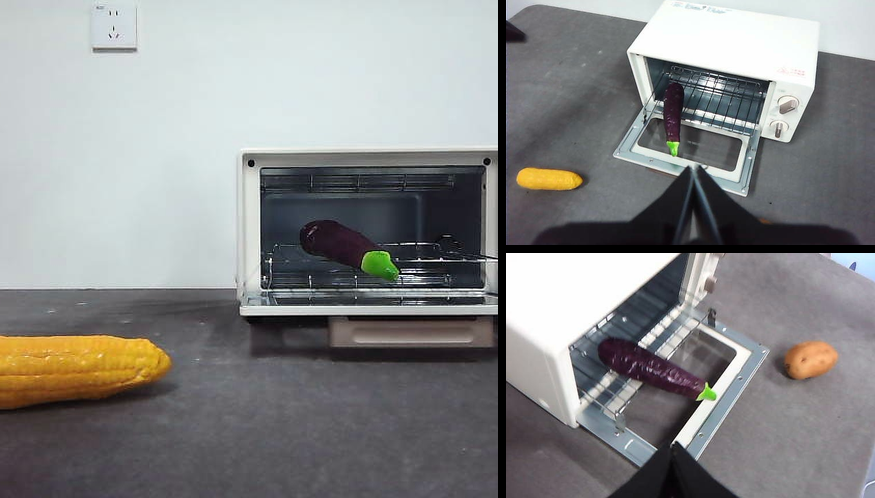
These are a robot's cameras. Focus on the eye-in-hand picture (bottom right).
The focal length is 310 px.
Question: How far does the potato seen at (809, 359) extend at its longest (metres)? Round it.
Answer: 0.09 m.

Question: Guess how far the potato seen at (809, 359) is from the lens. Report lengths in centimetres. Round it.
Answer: 52 cm.

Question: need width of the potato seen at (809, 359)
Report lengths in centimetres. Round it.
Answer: 6 cm.

